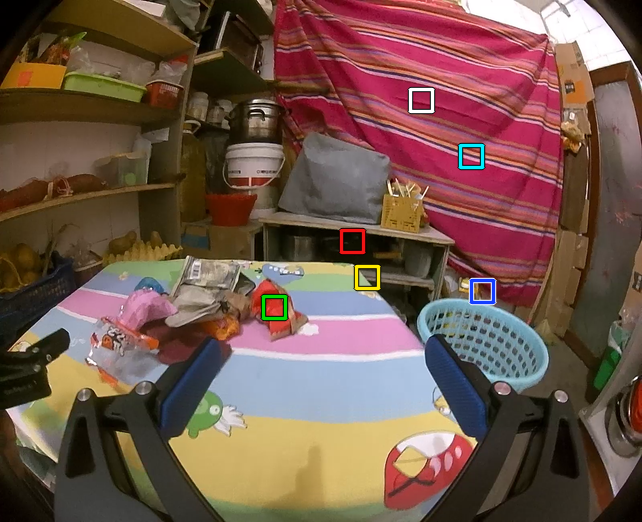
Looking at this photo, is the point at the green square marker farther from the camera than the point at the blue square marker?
no

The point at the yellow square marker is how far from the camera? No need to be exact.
Close to 1011 millimeters.

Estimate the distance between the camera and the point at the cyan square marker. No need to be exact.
About 1069 millimeters from the camera.

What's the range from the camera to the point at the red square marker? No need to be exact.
Looks like 1073 millimeters.

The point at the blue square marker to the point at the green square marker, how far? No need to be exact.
Around 1468 millimeters.

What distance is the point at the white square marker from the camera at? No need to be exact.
Depth: 1019 millimeters.

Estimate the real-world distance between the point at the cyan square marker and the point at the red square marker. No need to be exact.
Approximately 825 millimeters.

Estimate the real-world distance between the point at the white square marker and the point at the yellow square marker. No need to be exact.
Around 979 millimeters.

